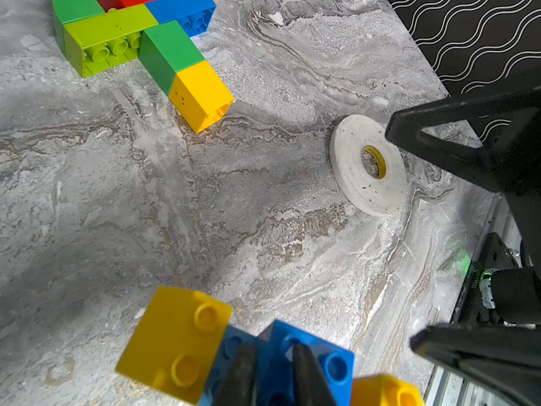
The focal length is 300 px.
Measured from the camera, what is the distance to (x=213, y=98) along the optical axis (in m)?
0.241

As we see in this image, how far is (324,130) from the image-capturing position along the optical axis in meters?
0.343

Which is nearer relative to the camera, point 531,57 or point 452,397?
point 452,397

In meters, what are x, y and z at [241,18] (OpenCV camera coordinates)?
(-0.033, -0.193, 0.329)

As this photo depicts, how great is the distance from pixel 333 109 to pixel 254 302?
0.236m

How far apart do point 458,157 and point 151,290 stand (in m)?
0.205

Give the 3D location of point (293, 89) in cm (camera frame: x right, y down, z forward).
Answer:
(2.6, -12.1, 33.7)

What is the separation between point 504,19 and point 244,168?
52.0 cm

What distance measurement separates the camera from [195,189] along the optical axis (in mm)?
245

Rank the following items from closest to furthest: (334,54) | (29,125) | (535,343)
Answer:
(535,343) < (29,125) < (334,54)

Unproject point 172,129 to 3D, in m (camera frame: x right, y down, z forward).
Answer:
(-0.082, -0.058, 0.250)

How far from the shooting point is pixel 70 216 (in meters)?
0.198

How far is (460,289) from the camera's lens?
38.3cm

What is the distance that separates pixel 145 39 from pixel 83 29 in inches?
1.67

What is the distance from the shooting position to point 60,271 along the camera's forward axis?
0.614 ft

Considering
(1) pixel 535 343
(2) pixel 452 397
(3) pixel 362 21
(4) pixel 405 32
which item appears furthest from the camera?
(4) pixel 405 32

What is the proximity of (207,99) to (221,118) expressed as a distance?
0.038 m

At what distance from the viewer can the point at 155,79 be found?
0.253 metres

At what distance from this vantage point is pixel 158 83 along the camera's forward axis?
0.832 feet

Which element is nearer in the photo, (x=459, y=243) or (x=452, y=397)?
(x=452, y=397)

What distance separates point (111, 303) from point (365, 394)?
15.9cm

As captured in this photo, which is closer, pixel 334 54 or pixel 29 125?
pixel 29 125

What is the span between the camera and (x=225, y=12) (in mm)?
320
